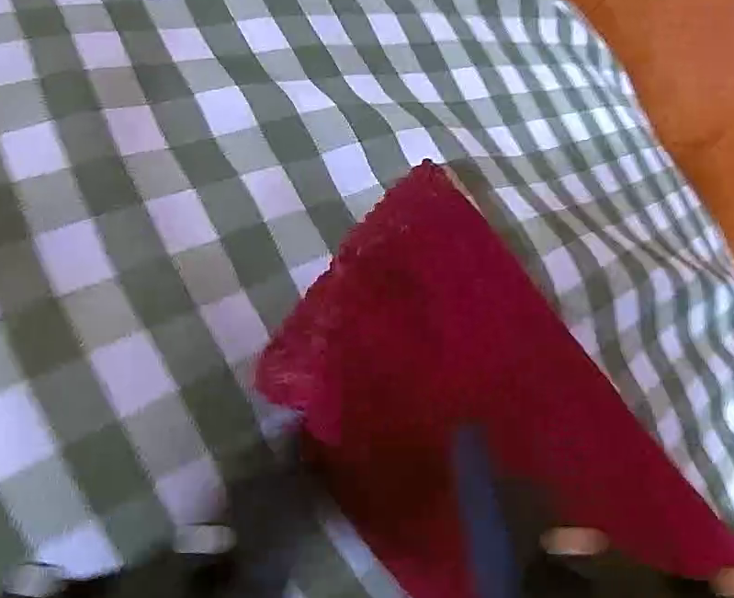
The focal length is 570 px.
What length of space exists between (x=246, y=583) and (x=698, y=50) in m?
0.42

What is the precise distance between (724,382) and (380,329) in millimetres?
206

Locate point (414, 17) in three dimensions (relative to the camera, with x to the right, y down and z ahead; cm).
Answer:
(1.8, -11.1, 20.2)

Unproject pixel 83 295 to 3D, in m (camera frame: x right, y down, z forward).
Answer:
(-0.056, -0.001, 0.102)

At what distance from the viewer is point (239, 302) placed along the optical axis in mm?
121

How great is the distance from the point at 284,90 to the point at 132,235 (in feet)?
0.22

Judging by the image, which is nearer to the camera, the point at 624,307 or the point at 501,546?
the point at 501,546

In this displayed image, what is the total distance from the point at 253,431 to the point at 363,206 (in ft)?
0.22

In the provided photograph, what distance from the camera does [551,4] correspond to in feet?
0.91

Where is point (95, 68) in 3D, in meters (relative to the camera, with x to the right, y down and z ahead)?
(-0.068, -0.057, 0.121)

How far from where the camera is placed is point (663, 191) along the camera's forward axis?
271 mm

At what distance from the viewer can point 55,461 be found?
0.09 m

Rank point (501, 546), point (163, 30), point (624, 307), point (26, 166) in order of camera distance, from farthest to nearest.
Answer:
point (624, 307) → point (163, 30) → point (26, 166) → point (501, 546)

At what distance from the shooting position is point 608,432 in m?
0.17

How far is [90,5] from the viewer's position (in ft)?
0.42

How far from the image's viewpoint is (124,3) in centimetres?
13.4

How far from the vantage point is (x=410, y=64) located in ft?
0.62

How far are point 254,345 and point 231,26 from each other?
0.10 m

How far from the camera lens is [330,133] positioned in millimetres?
155

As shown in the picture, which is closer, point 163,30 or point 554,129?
point 163,30

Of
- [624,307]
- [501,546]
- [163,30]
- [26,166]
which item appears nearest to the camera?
[501,546]

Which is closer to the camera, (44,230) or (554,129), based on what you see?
(44,230)

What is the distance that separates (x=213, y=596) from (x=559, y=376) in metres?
0.12
